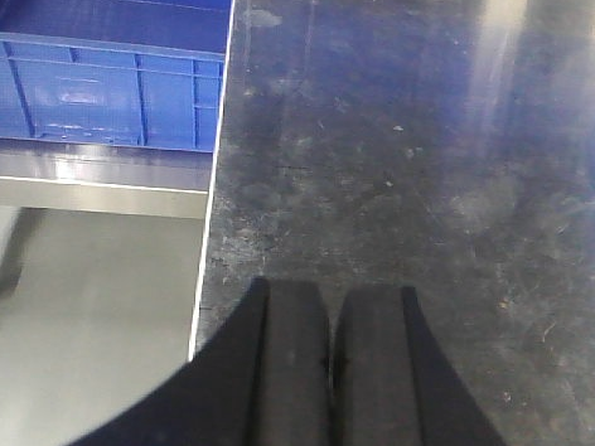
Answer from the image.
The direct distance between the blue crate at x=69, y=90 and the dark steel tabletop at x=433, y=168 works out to 0.55 m.
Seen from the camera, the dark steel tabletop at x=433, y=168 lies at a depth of 0.31 m.
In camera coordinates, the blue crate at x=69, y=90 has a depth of 0.73 m.
